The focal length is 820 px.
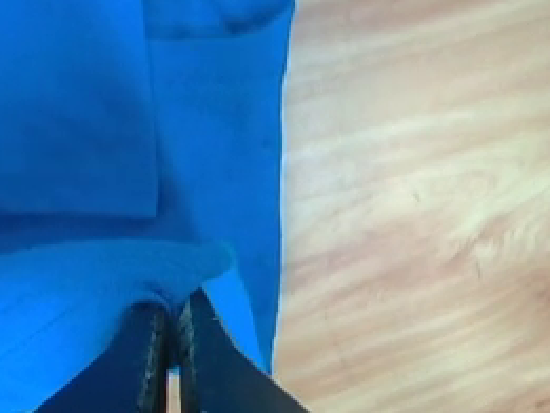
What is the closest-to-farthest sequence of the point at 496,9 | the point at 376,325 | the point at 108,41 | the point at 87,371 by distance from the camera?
the point at 87,371 < the point at 108,41 < the point at 496,9 < the point at 376,325

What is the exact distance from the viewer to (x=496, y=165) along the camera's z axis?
32.4 centimetres

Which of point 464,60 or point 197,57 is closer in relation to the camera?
point 197,57

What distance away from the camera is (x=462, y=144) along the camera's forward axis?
0.320 meters

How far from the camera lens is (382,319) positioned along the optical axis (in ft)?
1.096

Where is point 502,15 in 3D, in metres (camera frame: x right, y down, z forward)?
(0.082, -0.070, 0.309)

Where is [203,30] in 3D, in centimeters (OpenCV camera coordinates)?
(-2.6, -6.2, 28.7)

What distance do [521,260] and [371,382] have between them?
3.04 inches

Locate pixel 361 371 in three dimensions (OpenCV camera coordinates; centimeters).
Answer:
(3.4, 6.7, 33.9)

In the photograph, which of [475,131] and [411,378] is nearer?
[475,131]

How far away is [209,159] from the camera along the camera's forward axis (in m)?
0.297

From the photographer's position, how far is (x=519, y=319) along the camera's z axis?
0.345m

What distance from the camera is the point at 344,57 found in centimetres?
30.3

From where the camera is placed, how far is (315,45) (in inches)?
11.80

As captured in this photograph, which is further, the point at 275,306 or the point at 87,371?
the point at 275,306

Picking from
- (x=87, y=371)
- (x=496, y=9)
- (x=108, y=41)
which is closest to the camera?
(x=87, y=371)

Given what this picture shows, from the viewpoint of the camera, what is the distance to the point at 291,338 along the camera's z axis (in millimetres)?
330

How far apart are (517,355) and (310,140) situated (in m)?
0.128

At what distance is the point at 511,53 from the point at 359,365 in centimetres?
13.5

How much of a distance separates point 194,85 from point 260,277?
0.078 m

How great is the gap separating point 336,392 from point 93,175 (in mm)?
135

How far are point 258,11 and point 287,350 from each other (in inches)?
5.27

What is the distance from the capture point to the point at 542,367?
352 mm
